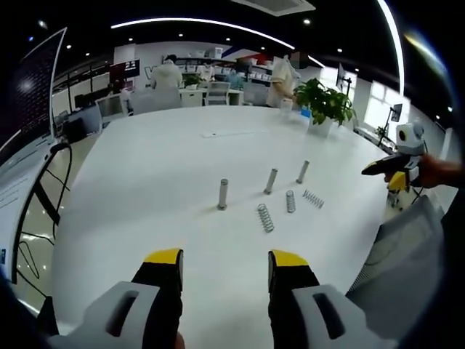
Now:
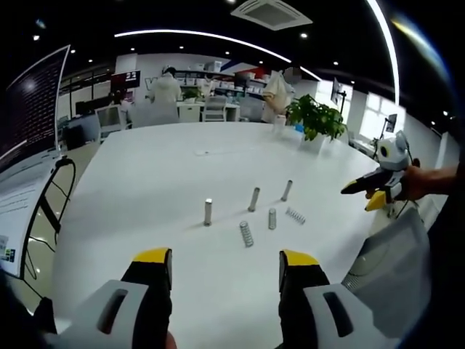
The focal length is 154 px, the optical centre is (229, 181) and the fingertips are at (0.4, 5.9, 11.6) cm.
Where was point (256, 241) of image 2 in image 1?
[275, 225]
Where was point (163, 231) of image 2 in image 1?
[173, 218]
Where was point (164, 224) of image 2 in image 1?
[174, 209]
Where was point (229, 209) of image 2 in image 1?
[244, 191]
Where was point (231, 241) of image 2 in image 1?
[248, 226]
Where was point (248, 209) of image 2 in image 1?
[264, 192]
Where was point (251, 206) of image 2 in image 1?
[268, 188]
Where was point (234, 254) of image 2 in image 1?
[252, 239]
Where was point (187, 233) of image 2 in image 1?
[200, 218]
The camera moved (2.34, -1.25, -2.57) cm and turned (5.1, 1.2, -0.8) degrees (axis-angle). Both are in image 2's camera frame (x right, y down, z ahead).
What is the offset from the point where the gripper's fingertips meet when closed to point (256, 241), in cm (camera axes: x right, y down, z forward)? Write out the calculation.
Same point in image 1: (275, 225)
Lens distortion: too large to triangulate
Depth by eye ~ 26.9 cm
Right of the camera ~ 5.1 cm
Down from the camera ~ 11.2 cm
Offset = (right, down, depth) - fingertips = (5.1, 11.2, 26.9) - (0.4, 5.9, 11.6) = (4.7, 5.3, 15.3) cm
Would closing now pinch that exact spot? no
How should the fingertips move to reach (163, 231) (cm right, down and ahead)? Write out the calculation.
Same point in image 1: (173, 218)
Lens distortion: small
With the camera's turn undone = (173, 218) rotated by (-5.1, -1.2, 0.8) degrees = (167, 232)
Disparity in x = 167 - 163 = 4 px, too small to triangulate
Depth by eye ~ 26.0 cm
Right of the camera ~ -12.3 cm
Down from the camera ~ 9.5 cm
Offset = (right, down, depth) - fingertips = (-12.3, 9.5, 26.0) - (0.4, 5.9, 11.6) = (-12.7, 3.6, 14.4) cm
Would closing now pinch that exact spot? no
